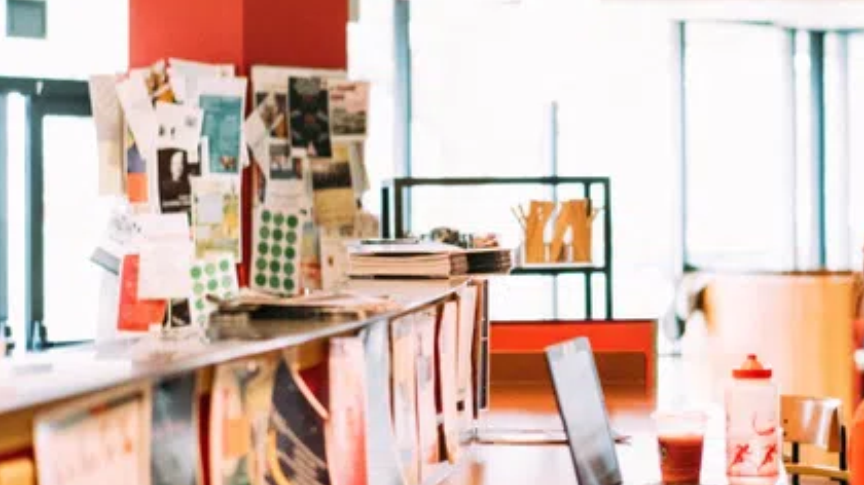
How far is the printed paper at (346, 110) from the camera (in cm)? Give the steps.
Opposite edges: (348, 80), (348, 141)
Physical size ~ 20.5 cm
Apparent size = 141 - 80 = 61 px
Focal length ~ 1790 px
Distance from the camera = focal length * physical size / apparent size = 1790 * 20.5 / 61 = 601.6 cm
